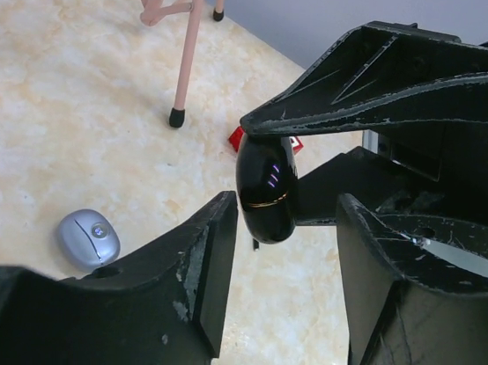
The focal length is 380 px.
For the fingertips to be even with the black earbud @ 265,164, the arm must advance 11 millimetres.
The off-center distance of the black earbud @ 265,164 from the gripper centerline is 7 millimetres left.
